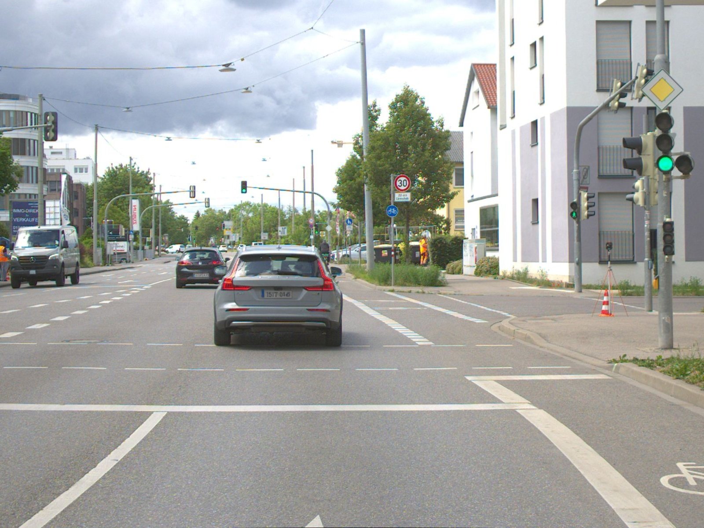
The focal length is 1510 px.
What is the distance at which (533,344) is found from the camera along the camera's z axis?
77.4ft

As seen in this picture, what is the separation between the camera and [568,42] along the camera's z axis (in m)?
51.9

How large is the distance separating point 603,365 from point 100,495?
427 inches

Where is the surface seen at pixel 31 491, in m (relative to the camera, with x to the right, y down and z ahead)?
(-2.00, 1.41, 9.44)

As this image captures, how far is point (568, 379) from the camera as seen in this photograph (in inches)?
681

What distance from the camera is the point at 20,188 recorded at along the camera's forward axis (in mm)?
72208

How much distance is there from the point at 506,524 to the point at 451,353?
13334 mm

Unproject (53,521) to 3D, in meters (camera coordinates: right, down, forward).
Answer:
(-1.66, 1.42, 8.40)

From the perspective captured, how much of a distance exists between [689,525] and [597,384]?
8.34 m

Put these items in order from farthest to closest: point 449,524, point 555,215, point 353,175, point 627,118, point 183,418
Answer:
point 353,175, point 555,215, point 627,118, point 183,418, point 449,524

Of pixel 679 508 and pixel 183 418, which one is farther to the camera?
pixel 183 418

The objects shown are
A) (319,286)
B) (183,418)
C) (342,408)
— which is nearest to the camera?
(183,418)

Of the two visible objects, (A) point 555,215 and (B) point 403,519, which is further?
(A) point 555,215

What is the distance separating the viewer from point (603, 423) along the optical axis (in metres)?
13.0

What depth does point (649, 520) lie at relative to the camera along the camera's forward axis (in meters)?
8.52

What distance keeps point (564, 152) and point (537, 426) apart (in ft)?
133

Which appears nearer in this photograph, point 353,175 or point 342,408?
point 342,408

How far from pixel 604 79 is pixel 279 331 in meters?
31.8

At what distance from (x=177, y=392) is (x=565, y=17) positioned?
38.6m

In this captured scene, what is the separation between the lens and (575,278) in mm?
51232

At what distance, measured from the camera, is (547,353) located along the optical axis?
21319mm

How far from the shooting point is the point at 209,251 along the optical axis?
52100mm

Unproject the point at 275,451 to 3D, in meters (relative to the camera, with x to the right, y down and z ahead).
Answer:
(-0.58, 1.41, 11.43)
